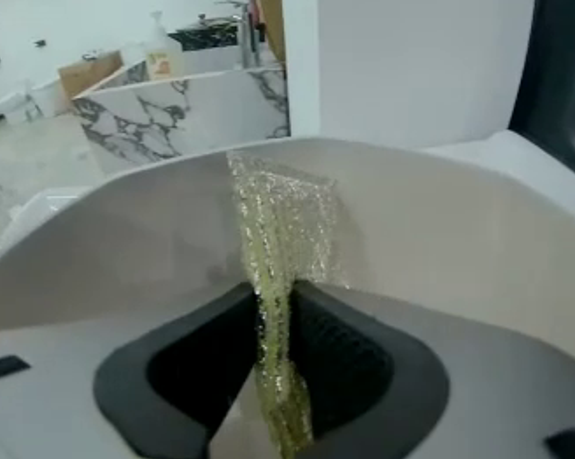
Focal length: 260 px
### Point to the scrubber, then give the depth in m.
column 279, row 218, 0.109 meters

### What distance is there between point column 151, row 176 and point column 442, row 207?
0.161 meters.

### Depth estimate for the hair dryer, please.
No hair dryer visible.

